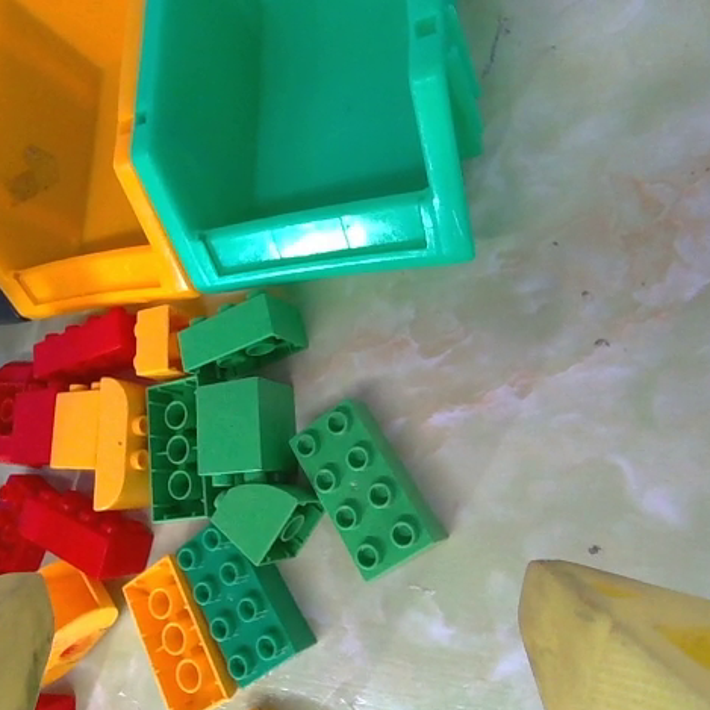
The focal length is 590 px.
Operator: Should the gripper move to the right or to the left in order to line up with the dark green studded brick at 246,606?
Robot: Left.
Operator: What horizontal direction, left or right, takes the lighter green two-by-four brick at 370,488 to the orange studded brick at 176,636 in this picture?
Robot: Left.
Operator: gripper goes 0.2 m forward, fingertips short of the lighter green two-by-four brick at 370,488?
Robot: No.
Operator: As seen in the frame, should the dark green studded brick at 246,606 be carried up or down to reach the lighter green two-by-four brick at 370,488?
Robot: Up.
